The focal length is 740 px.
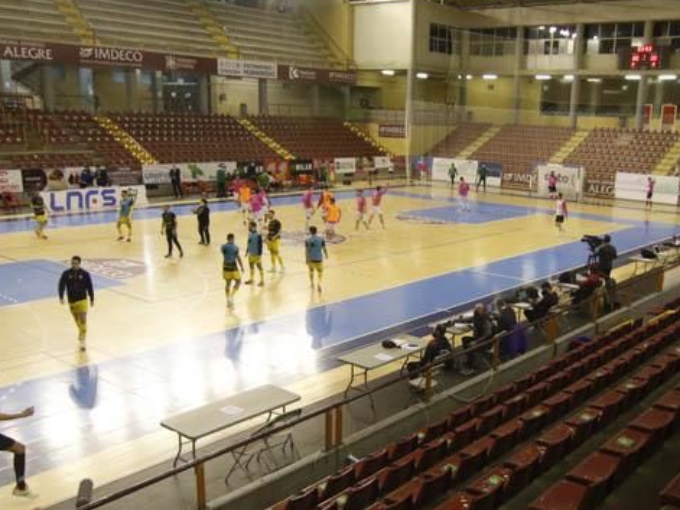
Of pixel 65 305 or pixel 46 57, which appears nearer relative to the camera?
pixel 65 305

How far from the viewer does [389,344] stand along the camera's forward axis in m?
10.8

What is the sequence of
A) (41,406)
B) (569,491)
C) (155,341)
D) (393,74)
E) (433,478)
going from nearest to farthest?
(569,491), (433,478), (41,406), (155,341), (393,74)

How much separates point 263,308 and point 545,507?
450 inches

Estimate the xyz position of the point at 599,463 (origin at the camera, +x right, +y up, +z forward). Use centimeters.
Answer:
(196, -156, 527)

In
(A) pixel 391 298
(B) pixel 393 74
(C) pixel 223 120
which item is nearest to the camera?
(A) pixel 391 298

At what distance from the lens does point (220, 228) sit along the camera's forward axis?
26.0 meters

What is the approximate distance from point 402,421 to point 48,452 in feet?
14.1

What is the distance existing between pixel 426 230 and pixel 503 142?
67.8 feet

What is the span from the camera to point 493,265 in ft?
66.7

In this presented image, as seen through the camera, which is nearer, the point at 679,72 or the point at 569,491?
the point at 569,491

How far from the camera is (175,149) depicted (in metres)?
36.6

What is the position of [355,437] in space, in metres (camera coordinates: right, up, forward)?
(0.21, -2.19, 8.79)

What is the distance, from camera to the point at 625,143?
39.3 meters

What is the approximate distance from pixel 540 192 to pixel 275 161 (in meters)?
14.0

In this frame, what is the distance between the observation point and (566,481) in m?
5.06

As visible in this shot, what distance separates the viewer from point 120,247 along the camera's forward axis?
22.5m

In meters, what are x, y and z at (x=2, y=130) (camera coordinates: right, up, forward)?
(-13.43, 4.96, 32.20)

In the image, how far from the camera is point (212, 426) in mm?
8103

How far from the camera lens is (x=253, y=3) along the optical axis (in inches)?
1948

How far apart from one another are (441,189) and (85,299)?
28.8 metres

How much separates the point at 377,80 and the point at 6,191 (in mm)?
26865

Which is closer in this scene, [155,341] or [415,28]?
[155,341]
